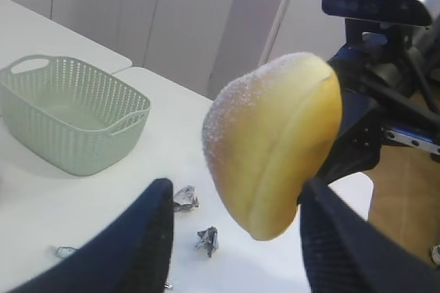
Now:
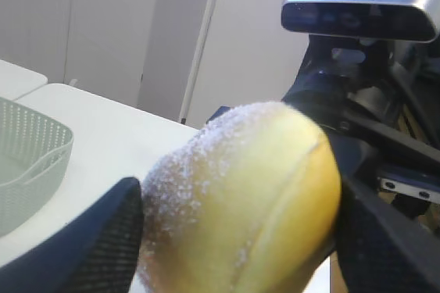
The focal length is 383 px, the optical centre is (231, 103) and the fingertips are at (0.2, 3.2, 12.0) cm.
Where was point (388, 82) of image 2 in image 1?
[403, 61]
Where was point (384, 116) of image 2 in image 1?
[394, 85]
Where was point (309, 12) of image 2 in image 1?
[342, 0]
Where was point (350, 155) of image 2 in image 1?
[360, 107]
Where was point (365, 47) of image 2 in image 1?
[384, 30]
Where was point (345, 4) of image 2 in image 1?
out of view
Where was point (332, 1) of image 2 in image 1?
out of view
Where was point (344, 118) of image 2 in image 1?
[362, 83]
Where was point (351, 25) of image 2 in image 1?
[372, 11]
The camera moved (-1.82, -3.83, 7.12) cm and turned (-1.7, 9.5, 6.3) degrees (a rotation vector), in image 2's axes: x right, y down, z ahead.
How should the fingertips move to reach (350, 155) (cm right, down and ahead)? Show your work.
Same point in image 1: (360, 107)
Lens distortion: small
Corrected for the turn = (360, 107) rotated by (1.7, -9.5, -6.3) degrees = (292, 85)
Parallax in y = 85 - 155 = -70 px
Pixels from centre = 85 - 103 = -18 px
Depth = (focal length × move down - pixels from centre × move ahead) / parallax = (383 × (-3.83) - (-18) × 7.12) / (-70) = (-1466.89 - (-128.16)) / (-70) = -1338.73 / (-70) = 19.1 cm
Right of the camera = (x - centre x) × depth / focal length = (350 - 231) × 19.1 / 383 = 5.9 cm
Down from the camera = (y - centre y) × depth / focal length = (155 - 103) × 19.1 / 383 = 2.6 cm
Offset = (right, down, depth) - fingertips = (5.9, 2.6, 19.1) - (0.2, 3.2, 12.0) = (5.7, -0.6, 7.1) cm
Would the fingertips close on that exact spot? no
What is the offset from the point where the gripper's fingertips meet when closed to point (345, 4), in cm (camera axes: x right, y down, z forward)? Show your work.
Same point in image 1: out of view, so can't triangulate
Depth by eye ≈ 20.5 cm
Right of the camera = (x - centre x) × depth / focal length = (345 - 231) × 20.5 / 383 = 6.1 cm
Down from the camera = (y - centre y) × depth / focal length = (4 - 103) × 20.5 / 383 = -5.3 cm
Offset = (right, down, depth) - fingertips = (6.1, -5.3, 20.5) - (0.2, 3.2, 12.0) = (5.9, -8.5, 8.5) cm
Would the fingertips close on that exact spot? no
